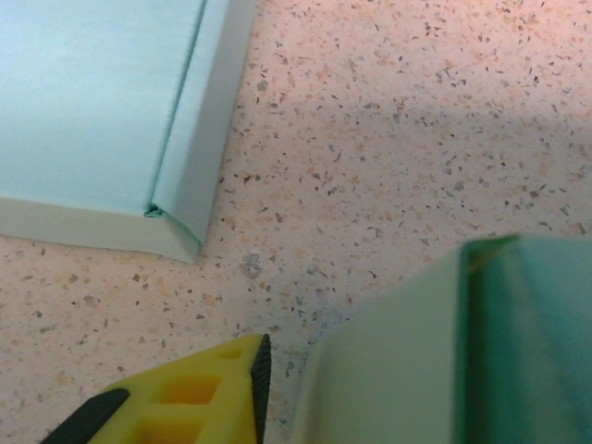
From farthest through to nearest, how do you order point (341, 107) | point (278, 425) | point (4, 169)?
point (341, 107) > point (278, 425) > point (4, 169)

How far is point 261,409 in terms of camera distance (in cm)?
8.5

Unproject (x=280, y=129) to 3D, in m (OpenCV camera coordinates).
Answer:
(-0.006, -0.036, 0.139)

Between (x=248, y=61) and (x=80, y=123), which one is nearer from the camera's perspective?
(x=80, y=123)

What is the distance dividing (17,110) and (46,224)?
32mm

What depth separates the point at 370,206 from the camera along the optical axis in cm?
13.3

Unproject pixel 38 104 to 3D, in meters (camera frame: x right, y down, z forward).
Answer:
(-0.067, -0.031, 0.093)

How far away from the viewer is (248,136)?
138 mm

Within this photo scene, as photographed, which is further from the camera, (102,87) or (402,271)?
(402,271)

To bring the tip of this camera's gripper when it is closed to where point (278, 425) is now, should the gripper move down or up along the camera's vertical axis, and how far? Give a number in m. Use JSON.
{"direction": "down", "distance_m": 0.032}

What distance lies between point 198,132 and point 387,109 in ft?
0.26

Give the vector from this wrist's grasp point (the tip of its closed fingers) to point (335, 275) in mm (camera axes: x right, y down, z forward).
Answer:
(13, -15, 34)

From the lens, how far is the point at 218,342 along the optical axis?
121 millimetres

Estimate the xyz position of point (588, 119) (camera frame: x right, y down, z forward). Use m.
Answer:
(0.118, -0.041, 0.144)

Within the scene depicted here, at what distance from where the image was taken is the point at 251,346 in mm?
81

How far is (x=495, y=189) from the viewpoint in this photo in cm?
13.6

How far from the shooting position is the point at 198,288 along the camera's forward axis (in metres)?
0.12

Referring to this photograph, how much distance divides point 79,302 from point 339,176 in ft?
0.33

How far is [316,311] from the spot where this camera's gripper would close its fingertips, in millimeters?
32

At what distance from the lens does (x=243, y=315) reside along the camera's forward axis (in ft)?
0.40

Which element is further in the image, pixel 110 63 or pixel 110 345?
pixel 110 345

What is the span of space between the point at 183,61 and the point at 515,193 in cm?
12.5

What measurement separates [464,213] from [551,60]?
0.08m

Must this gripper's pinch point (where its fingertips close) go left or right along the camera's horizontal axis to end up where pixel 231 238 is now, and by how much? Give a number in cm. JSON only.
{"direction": "left", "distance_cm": 2.4}

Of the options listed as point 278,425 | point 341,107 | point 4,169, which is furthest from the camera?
point 341,107

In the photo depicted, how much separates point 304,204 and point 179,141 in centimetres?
5.5

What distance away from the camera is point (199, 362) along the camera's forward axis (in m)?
0.07
